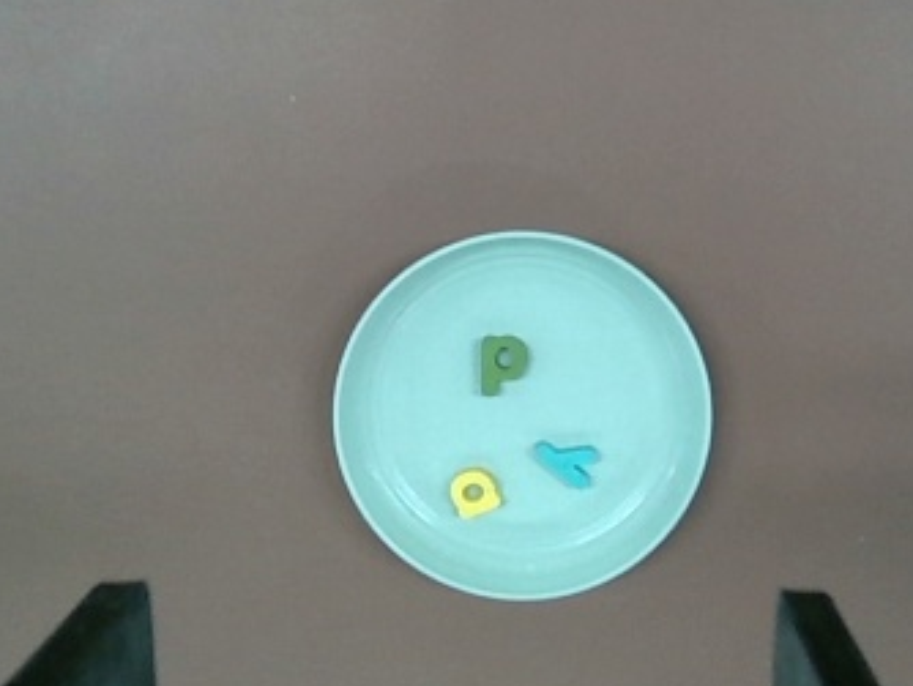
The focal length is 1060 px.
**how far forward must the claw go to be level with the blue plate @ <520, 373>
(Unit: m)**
I'd say 0.402 metres.

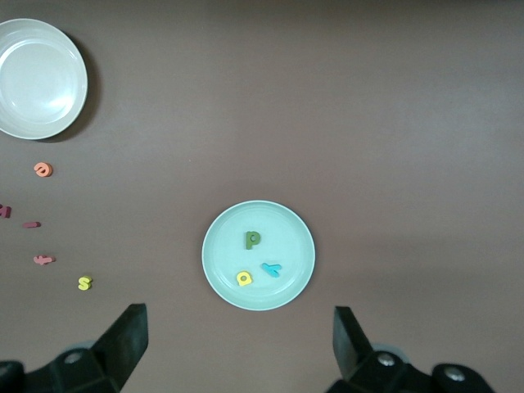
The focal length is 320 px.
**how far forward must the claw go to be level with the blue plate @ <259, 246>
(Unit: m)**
I'd say 0.404 metres.

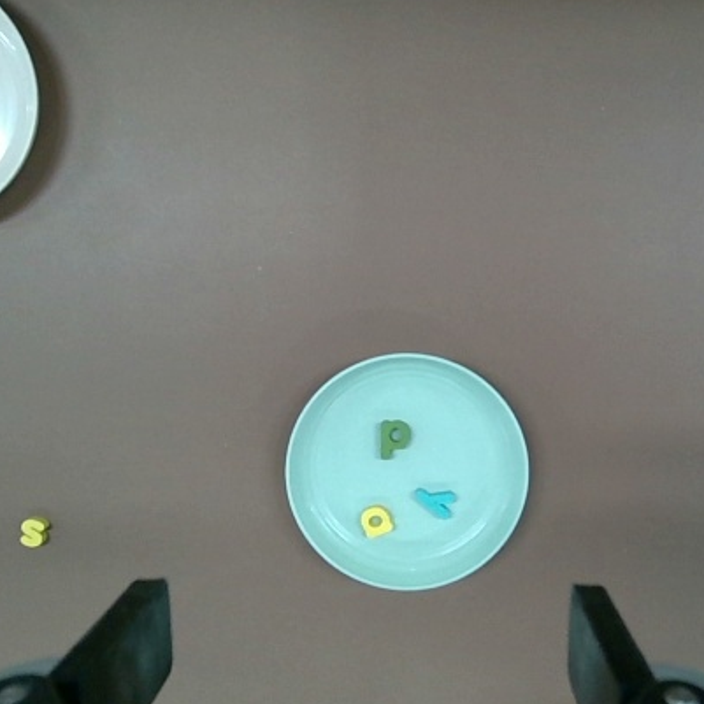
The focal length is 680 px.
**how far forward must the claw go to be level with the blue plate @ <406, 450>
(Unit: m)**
I'd say 0.403 metres.

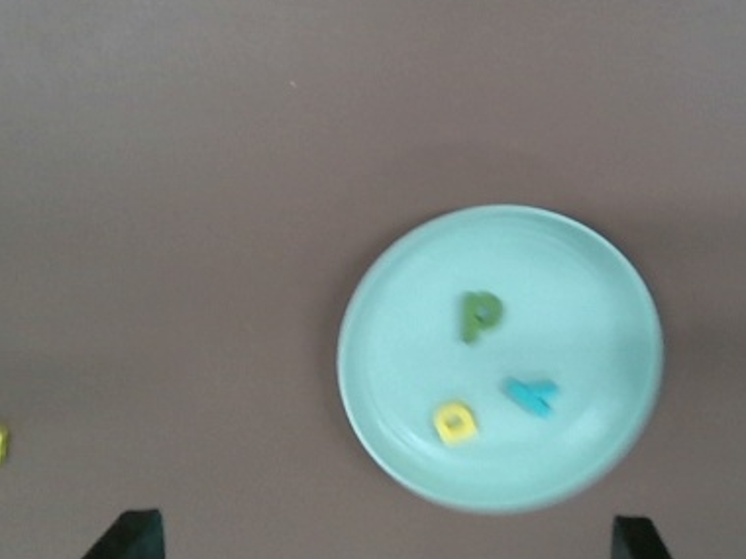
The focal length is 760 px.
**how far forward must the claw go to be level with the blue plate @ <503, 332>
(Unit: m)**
I'd say 0.317 metres.

